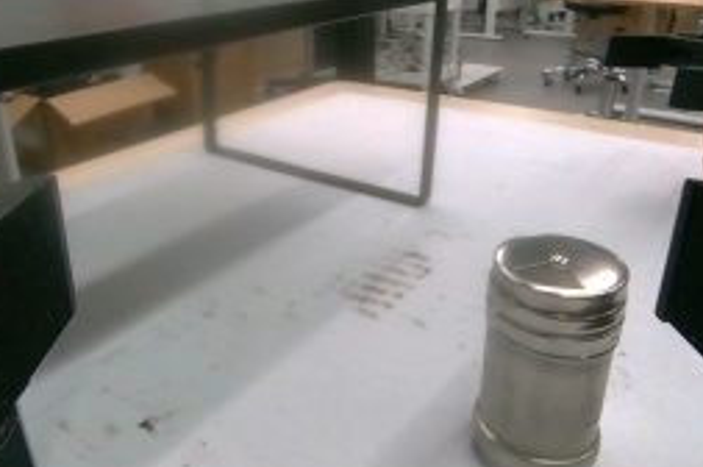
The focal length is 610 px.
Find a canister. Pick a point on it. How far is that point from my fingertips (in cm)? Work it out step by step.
Where the fingertips would meet: pixel (357, 186), depth ≈ 11.2 cm
Canister: pixel (548, 357), depth ≈ 18.1 cm
Ahead = object depth − fingertip depth = 18.1 − 11.2 = 6.9 cm
Right of the fingertips ≈ 6.4 cm
Down from the fingertips ≈ 5.2 cm
Distance = √(ahead² + right² + down²) = √(6.9² + 6.4² + 5.2²) = 10.8 cm
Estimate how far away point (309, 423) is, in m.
0.233
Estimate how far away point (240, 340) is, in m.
0.282
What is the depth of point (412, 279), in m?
0.329
